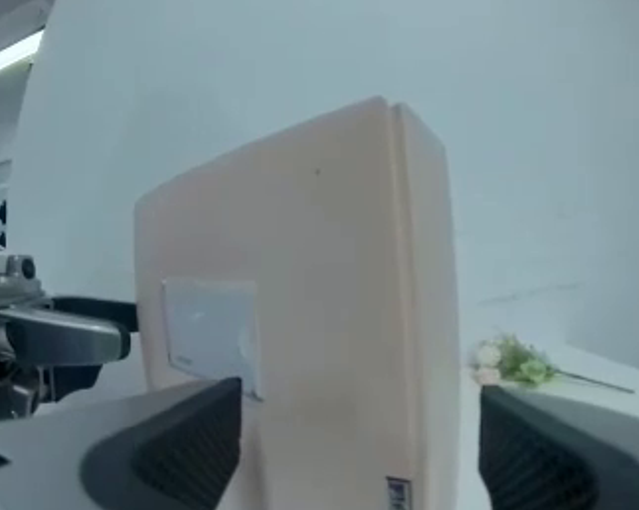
camera depth of the surface at column 438, row 109 (metres) = 0.571
which farther the surface at column 376, row 131 or the surface at column 531, row 14 = surface at column 531, row 14
the surface at column 511, row 192 camera distance (metres) = 0.567
